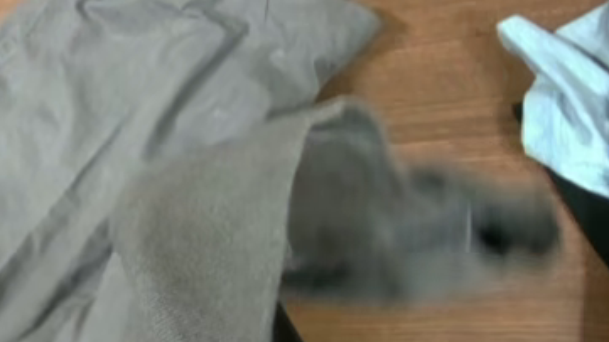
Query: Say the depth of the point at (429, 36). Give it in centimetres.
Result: ~38.6 centimetres.
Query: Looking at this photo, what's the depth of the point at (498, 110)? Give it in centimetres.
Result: ~36.9 centimetres.
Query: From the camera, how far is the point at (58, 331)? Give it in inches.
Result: ~15.6 inches.
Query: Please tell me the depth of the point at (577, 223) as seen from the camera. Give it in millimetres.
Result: ~348 millimetres.
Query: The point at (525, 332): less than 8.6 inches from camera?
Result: No.
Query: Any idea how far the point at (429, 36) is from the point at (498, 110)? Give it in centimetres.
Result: ~6.8 centimetres.
